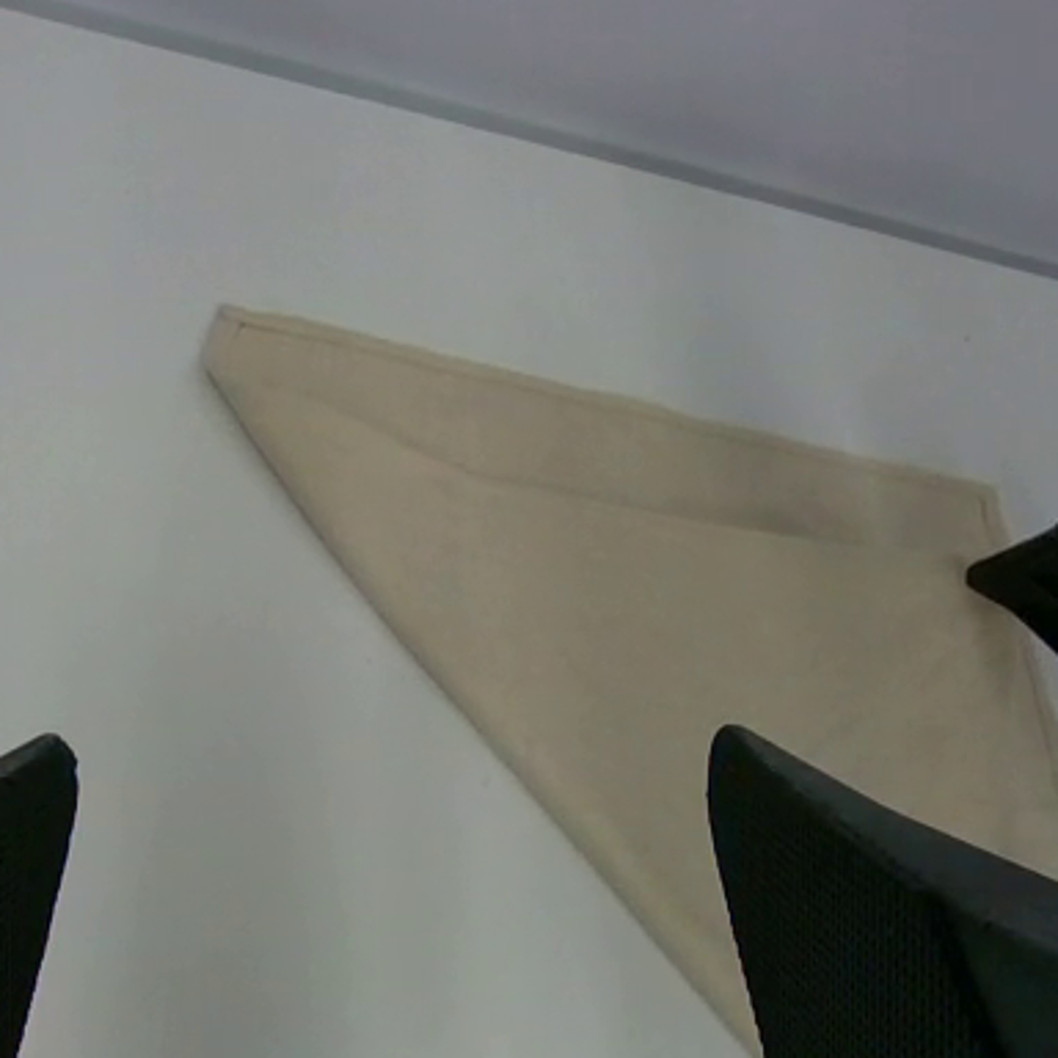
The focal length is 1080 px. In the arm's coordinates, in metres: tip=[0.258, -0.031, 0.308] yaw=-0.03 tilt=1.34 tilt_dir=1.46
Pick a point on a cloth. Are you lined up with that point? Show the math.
Cloth: pixel (618, 577)
Where the gripper would land if lowered straight down: (150, 988)
Error right in the picture ≈ 0.218 m
Error up in the picture ≈ 0.205 m
Picture right, in the arm's axes = (cos(yaw), sin(yaw)) = (cos(-0.03), sin(-0.03)) = (1.000, -0.030)
Picture up, in the arm's axes = (-sin(yaw), cos(yaw)) = (0.030, 1.000)
Move = error right × picture right + error up × picture up = 0.218 × (1.000, -0.030) + 0.205 × (0.030, 1.000) = (0.224, 0.198) m
Goal = tip + move = (0.258, -0.031) + (0.224, 0.198) = (0.482, 0.167) m
Length of the move = √(0.224² + 0.198²) = 0.299 m
Lined up (within 0.02 m)? 0.299 ≥ 0.02, so no
